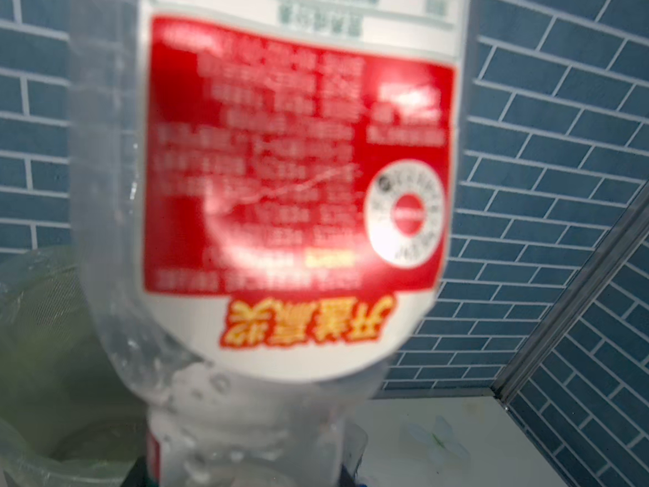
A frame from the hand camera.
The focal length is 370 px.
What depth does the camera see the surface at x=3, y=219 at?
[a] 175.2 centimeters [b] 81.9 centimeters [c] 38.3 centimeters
c
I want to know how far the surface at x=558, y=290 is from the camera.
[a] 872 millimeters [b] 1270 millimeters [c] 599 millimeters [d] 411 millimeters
a
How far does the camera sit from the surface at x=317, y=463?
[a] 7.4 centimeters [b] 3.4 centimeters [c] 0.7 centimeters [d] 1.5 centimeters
a
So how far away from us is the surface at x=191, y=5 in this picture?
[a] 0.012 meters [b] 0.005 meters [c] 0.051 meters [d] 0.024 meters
c
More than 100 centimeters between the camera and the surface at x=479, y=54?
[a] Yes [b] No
b
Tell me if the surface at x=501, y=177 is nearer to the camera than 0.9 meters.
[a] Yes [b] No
a
